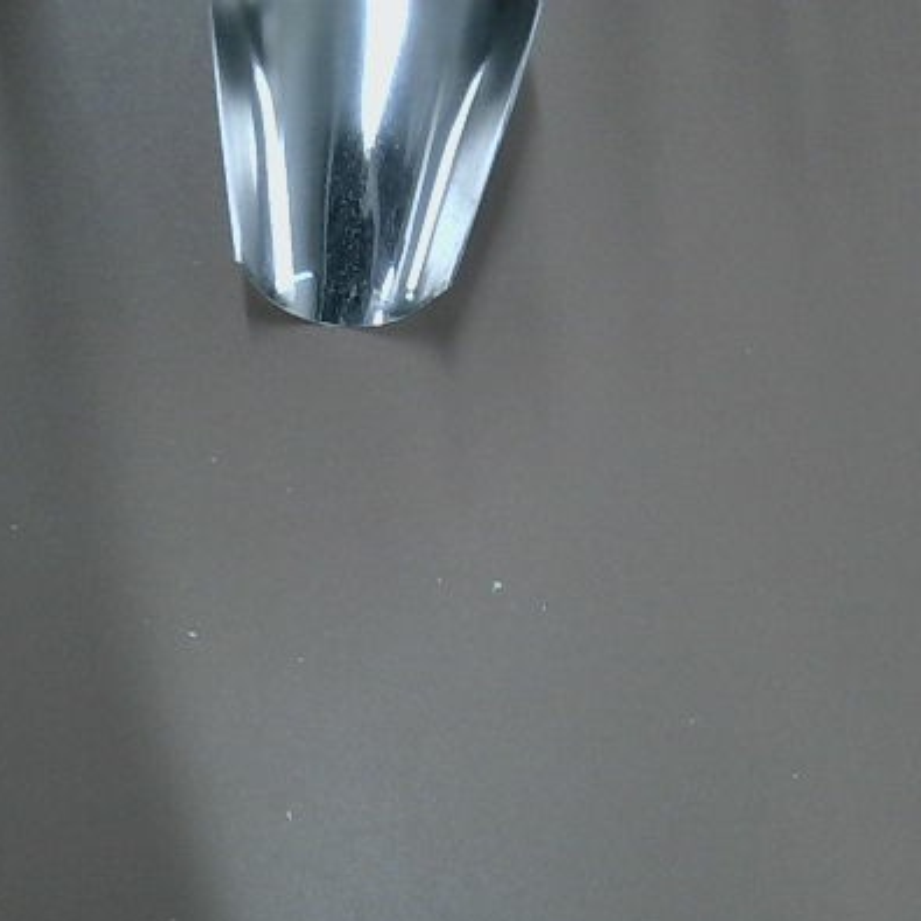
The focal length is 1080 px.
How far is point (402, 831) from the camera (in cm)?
36.2
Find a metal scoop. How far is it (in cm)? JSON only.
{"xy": [362, 106], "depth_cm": 32.0}
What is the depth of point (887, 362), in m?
0.36
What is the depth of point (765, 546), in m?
0.36
